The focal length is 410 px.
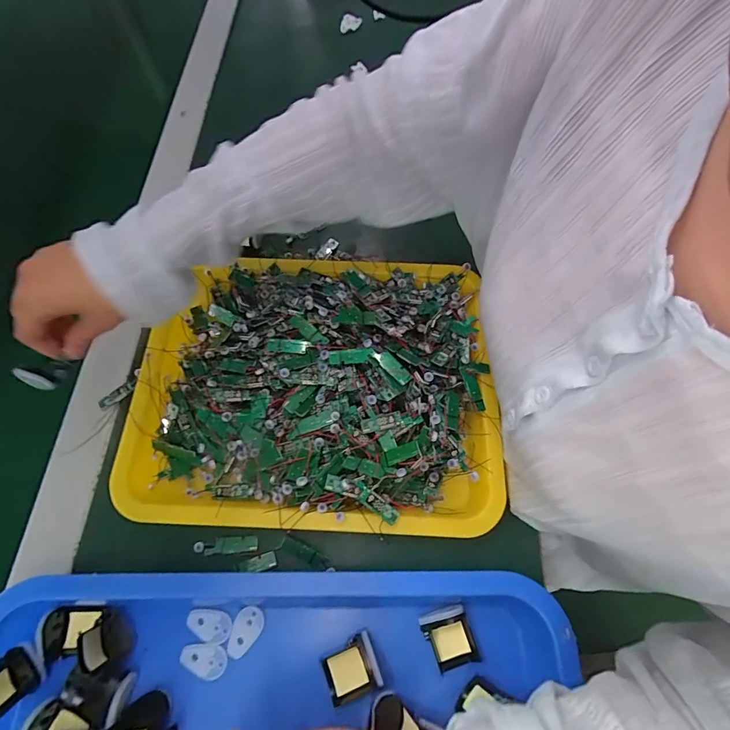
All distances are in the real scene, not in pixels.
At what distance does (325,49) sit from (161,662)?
2.777 ft

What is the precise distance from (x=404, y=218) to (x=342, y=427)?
0.20m

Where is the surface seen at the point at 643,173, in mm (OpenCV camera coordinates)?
(131, -90, 191)

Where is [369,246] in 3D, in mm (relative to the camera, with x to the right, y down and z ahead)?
(6, -141, 483)

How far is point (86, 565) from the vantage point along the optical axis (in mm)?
345

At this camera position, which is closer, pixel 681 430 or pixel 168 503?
pixel 681 430

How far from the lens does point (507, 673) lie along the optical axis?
30.2 cm

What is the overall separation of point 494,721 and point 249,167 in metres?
0.38

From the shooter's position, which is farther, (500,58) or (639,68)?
(500,58)

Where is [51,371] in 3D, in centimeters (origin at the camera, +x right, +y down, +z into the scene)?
(-24.6, 0.5, 31.8)

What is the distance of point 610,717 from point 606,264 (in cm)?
24.1

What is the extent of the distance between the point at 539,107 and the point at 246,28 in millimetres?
654

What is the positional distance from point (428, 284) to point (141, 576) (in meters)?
0.36

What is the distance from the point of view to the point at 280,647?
1.038ft

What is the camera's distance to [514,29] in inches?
8.77

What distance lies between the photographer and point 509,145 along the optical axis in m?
0.27

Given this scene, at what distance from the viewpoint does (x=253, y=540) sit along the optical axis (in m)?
0.35

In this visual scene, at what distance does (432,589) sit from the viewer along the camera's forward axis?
1.001ft

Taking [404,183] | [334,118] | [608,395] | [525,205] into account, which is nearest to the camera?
[608,395]

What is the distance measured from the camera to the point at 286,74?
0.69m

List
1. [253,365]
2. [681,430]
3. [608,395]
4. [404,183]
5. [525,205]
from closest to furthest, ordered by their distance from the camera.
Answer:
1. [681,430]
2. [608,395]
3. [525,205]
4. [404,183]
5. [253,365]

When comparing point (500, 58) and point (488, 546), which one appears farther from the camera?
point (488, 546)

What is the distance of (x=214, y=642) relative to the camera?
1.041 ft
